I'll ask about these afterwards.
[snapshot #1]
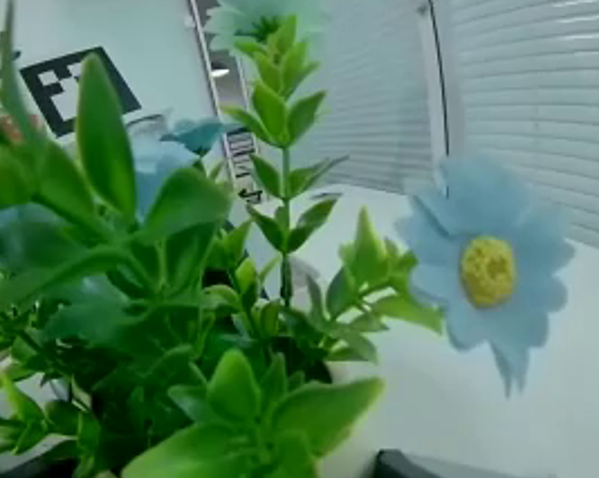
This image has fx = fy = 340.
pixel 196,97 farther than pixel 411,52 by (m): 1.69
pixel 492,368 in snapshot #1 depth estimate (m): 0.20
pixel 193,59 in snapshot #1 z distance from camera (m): 2.26
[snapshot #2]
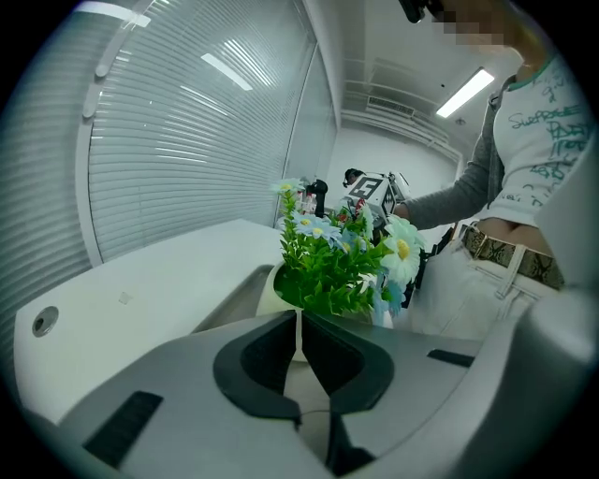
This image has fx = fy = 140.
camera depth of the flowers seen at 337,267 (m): 0.12
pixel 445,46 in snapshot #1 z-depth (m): 0.56
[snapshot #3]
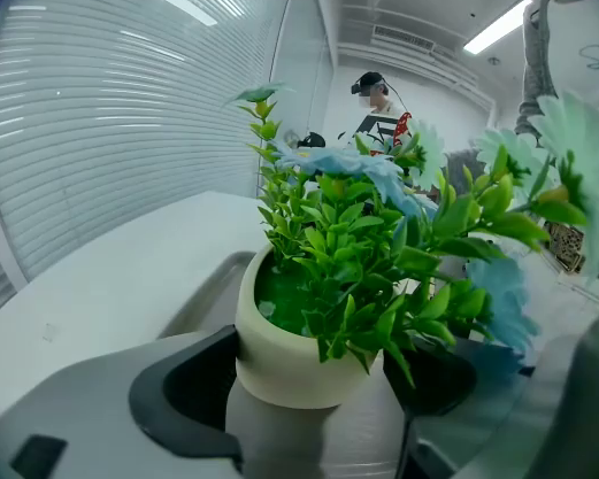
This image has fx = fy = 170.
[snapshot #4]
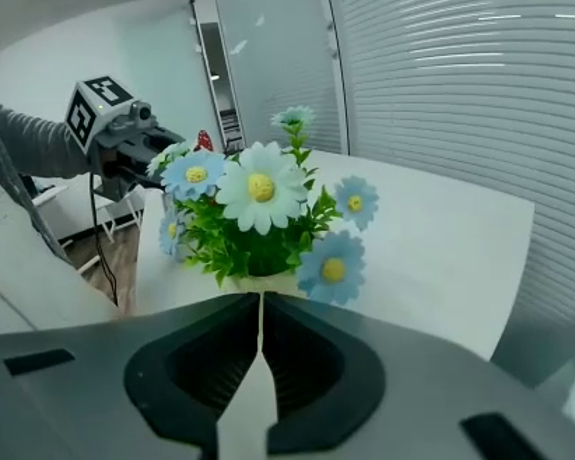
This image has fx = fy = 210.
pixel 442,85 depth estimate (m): 0.37
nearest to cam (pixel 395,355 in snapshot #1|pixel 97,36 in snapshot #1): pixel 395,355 in snapshot #1
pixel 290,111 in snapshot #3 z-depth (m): 1.20
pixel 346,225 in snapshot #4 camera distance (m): 0.32
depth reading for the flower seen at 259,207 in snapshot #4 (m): 0.08
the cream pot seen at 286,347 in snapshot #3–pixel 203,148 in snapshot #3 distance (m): 0.73
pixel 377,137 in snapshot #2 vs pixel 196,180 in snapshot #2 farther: pixel 377,137 in snapshot #2
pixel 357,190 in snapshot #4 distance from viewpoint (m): 0.14
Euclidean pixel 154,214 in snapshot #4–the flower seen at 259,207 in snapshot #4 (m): 0.48
